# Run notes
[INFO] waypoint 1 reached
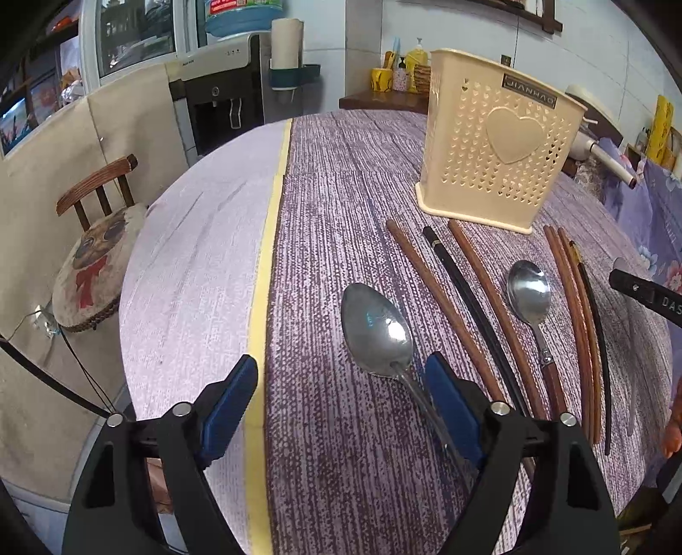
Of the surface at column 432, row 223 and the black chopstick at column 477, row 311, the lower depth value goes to the black chopstick at column 477, row 311.
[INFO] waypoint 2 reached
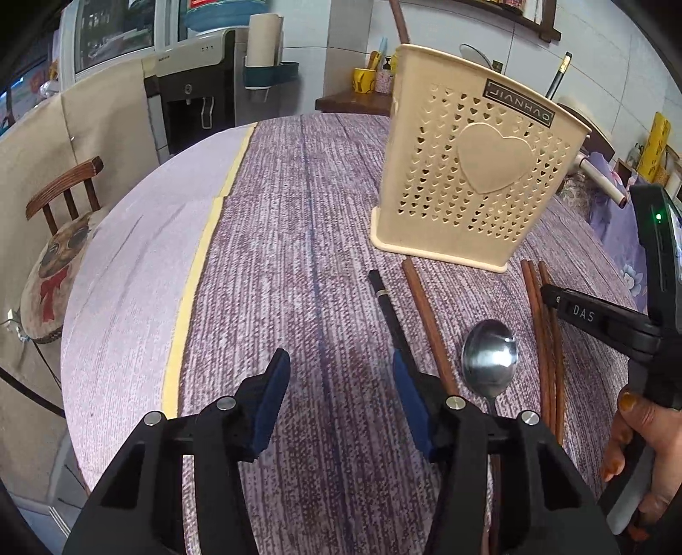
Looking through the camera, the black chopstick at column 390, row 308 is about 168 millimetres away.
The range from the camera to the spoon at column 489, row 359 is 131 millimetres.
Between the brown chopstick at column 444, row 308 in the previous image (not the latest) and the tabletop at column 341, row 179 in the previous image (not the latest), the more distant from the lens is the tabletop.
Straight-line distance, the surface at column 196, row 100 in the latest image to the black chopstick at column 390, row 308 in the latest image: 820 millimetres.
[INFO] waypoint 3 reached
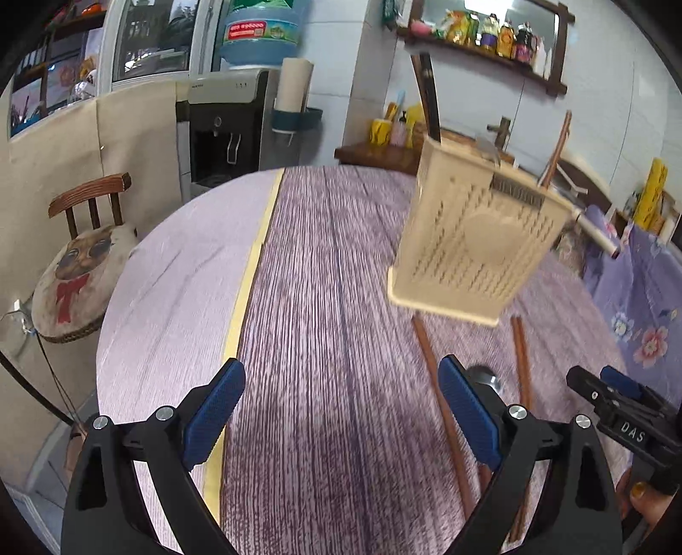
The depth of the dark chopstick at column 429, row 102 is 161 millimetres.
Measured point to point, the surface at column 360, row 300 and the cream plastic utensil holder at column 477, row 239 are 121 millimetres apart.
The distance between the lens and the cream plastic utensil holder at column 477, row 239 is 190 millimetres.
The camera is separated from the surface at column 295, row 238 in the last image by 311 millimetres.
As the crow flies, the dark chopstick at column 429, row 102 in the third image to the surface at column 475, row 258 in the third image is 136 millimetres.
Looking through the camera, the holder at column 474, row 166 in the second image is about 140 millimetres away.
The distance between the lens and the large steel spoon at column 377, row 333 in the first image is 133 millimetres.
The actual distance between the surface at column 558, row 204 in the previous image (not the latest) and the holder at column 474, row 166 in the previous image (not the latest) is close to 409 millimetres.
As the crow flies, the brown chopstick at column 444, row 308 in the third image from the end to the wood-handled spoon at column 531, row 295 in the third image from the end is 68 millimetres.
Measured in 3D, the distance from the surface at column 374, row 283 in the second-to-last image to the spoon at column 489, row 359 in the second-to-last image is 92 millimetres.
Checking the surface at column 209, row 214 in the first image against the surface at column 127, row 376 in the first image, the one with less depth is the surface at column 127, row 376 in the first image.
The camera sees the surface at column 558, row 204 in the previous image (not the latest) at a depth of 358 millimetres.
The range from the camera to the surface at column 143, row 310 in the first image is 156 millimetres.
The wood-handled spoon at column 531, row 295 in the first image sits 149 millimetres from the camera.
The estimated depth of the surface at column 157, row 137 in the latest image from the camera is 588 millimetres.
